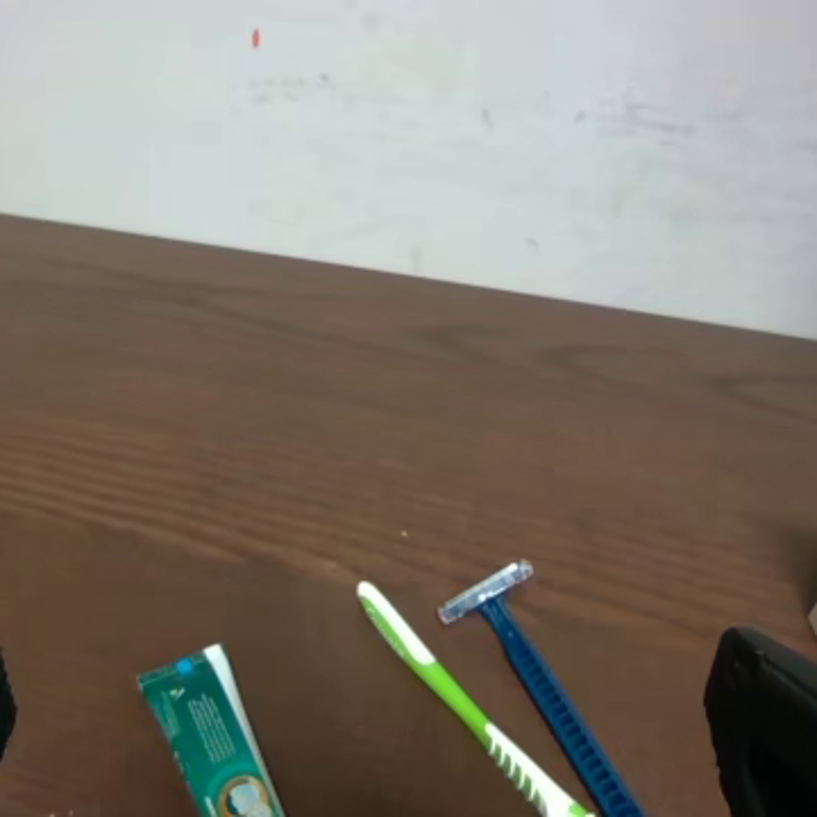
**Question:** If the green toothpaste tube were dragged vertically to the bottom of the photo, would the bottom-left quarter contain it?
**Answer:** yes

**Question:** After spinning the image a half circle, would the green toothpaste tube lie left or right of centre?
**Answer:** right

